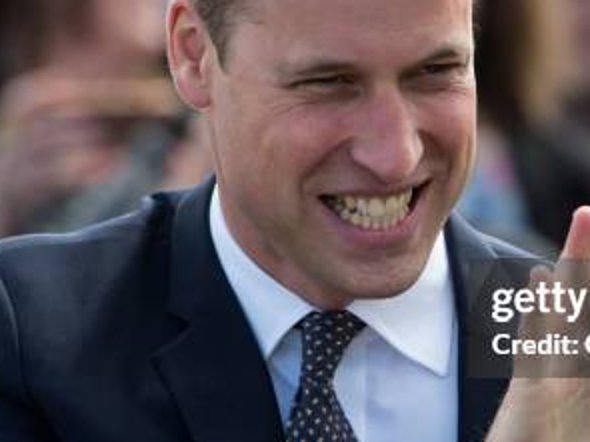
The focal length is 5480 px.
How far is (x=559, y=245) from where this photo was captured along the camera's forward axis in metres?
11.8

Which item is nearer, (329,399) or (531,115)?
(329,399)

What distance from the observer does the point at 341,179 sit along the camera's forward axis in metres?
6.36

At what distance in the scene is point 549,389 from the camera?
5604 millimetres

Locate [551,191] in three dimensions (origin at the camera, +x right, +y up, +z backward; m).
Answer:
(0.55, 0.06, -11.85)

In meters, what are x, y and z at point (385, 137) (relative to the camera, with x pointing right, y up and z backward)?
(0.10, 0.10, -6.25)

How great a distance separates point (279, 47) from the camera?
6312mm

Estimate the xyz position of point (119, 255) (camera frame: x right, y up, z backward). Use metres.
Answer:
(-0.21, -0.04, -6.61)

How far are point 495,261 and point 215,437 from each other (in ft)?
1.74

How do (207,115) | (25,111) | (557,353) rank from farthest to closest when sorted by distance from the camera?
(25,111) > (207,115) > (557,353)

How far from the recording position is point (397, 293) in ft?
20.7

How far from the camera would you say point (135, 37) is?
11.8 meters

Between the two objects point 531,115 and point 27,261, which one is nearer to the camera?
point 27,261

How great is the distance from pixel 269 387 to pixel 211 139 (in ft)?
1.57

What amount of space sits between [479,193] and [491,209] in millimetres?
45

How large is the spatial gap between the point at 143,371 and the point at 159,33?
18.9 ft

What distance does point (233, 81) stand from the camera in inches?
255

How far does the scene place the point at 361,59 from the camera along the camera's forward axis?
6178mm

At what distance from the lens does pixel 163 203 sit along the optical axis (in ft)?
22.5

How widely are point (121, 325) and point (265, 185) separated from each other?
9.3 inches

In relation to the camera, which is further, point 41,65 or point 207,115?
point 41,65

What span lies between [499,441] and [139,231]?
4.14ft

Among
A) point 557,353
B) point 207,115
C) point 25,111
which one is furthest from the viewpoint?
point 25,111
